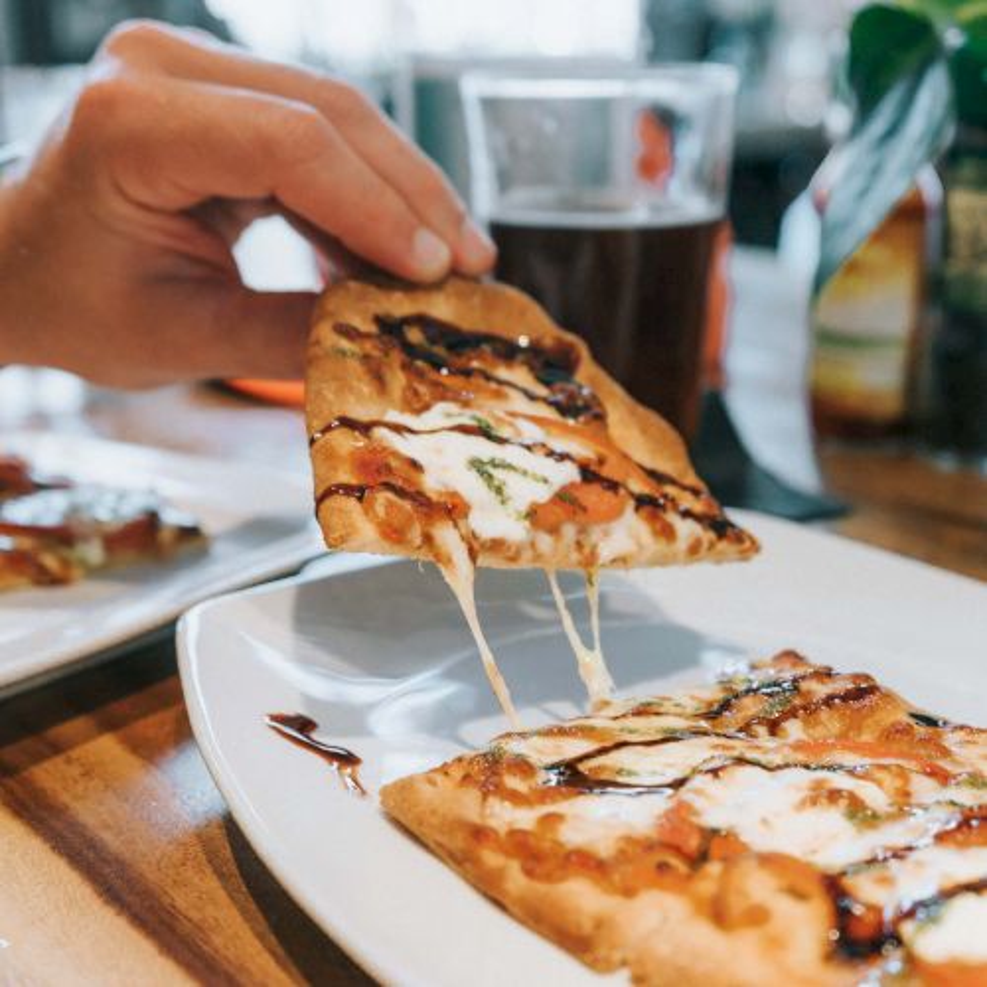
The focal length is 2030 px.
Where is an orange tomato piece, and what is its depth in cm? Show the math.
Position in the image: (579, 506)
Opposite edges: (531, 516), (624, 498)
Size in pixels = √((624 - 531)² + (516 - 498)²) = 95 px
Physical size ≈ 2.4 cm
Depth = focal length × physical size / size in pixels = 2030 × 2.4 / 95 = 51.3 cm
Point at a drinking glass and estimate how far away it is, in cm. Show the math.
Position in the image: (610, 210)
Opposite edges: (563, 75), (689, 431)
Size in pixels = √((689 - 563)² + (431 - 75)²) = 378 px
Physical size ≈ 13.4 cm
Depth = focal length × physical size / size in pixels = 2030 × 13.4 / 378 = 72.0 cm
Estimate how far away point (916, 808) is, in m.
0.419
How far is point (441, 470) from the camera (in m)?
0.493
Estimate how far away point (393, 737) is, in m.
0.489
